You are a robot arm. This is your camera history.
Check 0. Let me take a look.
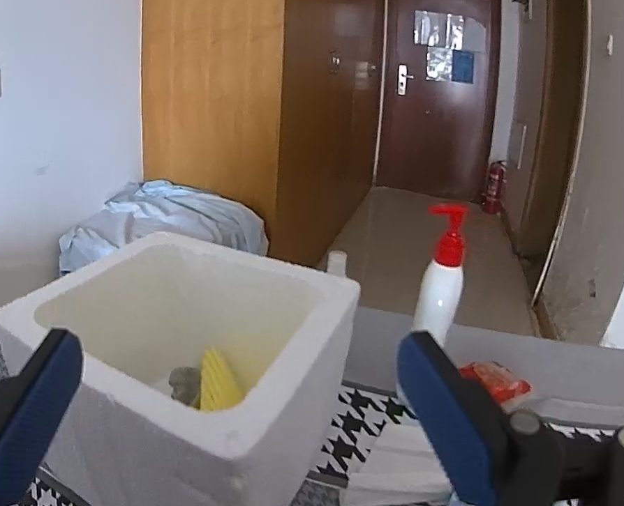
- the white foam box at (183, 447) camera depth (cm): 16.2
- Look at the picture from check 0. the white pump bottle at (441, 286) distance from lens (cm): 36.5
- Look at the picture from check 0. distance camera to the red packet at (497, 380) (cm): 41.1
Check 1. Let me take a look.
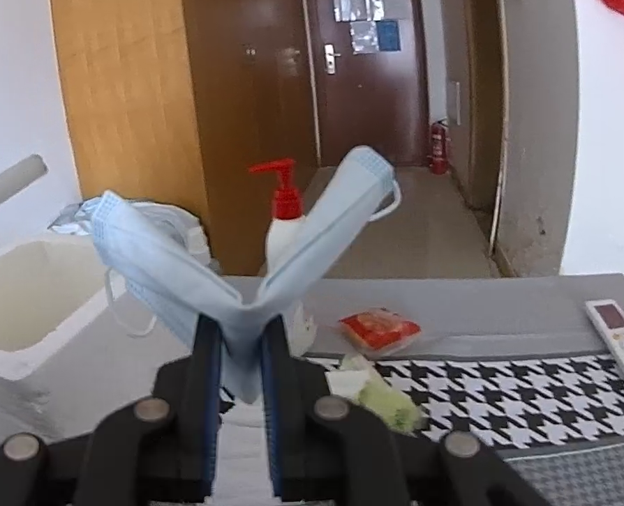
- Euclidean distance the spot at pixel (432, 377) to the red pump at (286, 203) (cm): 22.0
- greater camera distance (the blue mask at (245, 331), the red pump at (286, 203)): red pump
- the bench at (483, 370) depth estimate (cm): 39.7
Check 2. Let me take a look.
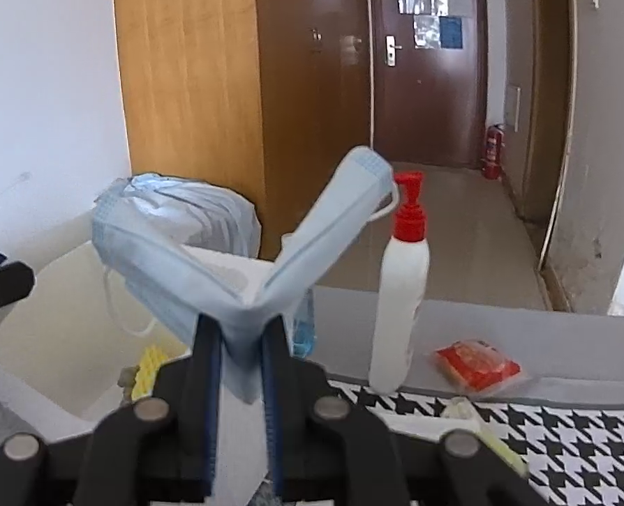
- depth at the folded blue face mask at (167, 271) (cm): 12.0
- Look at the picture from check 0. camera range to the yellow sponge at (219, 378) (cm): 30.3
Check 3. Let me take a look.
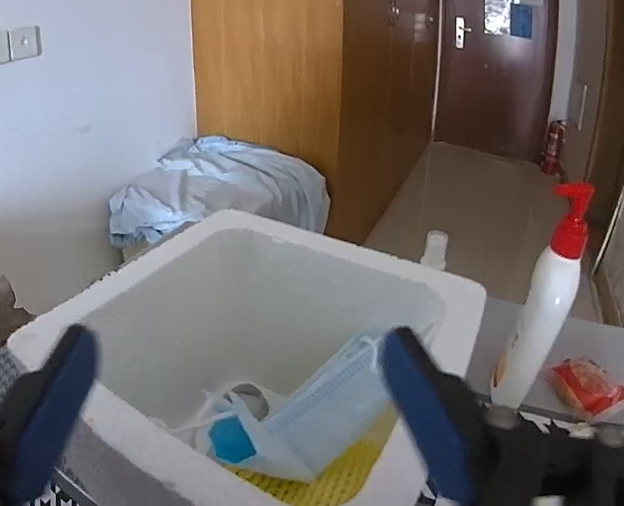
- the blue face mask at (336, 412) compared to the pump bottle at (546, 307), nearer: blue face mask
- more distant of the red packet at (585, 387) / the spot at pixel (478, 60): spot at pixel (478, 60)
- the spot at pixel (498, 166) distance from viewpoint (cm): 320.2
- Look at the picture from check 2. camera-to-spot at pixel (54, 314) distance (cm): 26.9
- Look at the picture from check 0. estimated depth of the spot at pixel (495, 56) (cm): 318.6
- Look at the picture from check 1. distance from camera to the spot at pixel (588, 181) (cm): 115.3
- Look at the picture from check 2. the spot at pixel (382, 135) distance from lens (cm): 373.8
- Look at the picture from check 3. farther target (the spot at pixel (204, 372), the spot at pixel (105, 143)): spot at pixel (105, 143)
